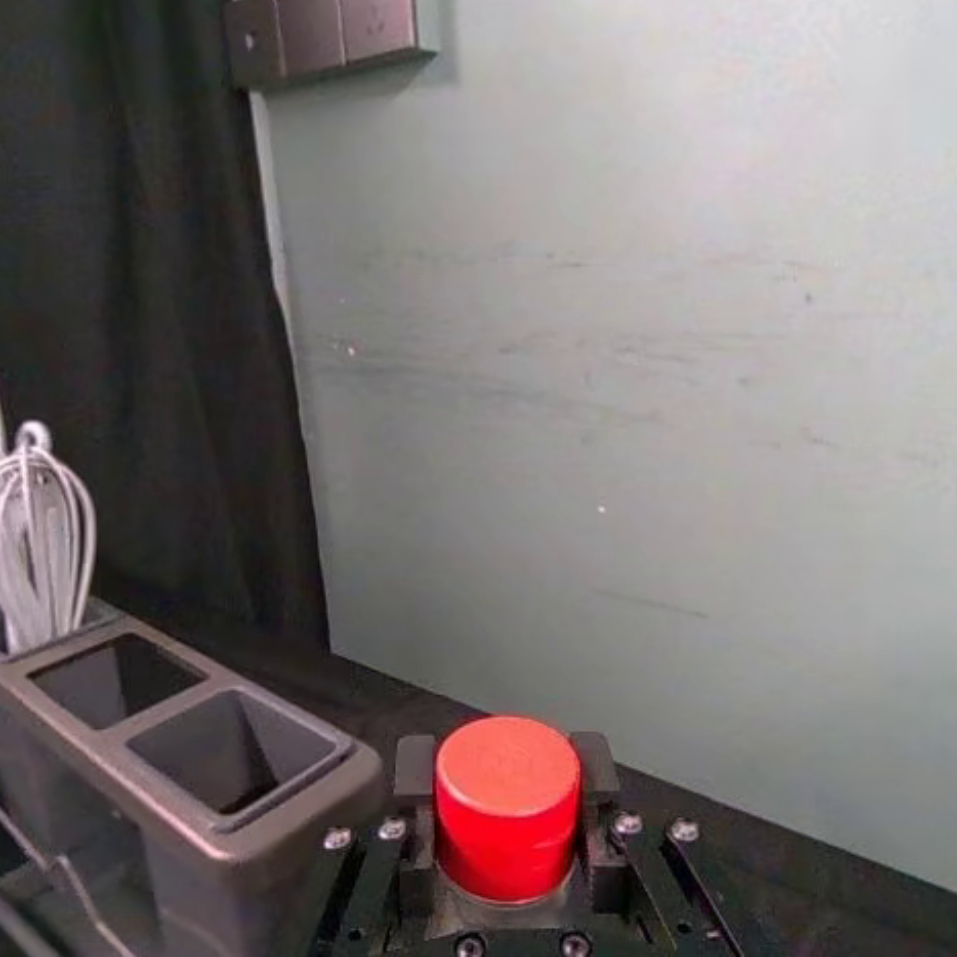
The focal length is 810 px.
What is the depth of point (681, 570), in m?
0.768
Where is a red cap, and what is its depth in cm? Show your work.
Location: (507, 806)
Opposite edges: (509, 716), (509, 902)
Apparent size = 902 − 716 = 186 px
Physical size ≈ 2.9 cm
Distance from the camera = focal length × physical size ÷ apparent size = 810 × 2.9 ÷ 186 = 12.6 cm
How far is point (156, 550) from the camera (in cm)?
100.5
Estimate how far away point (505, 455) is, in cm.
85.7
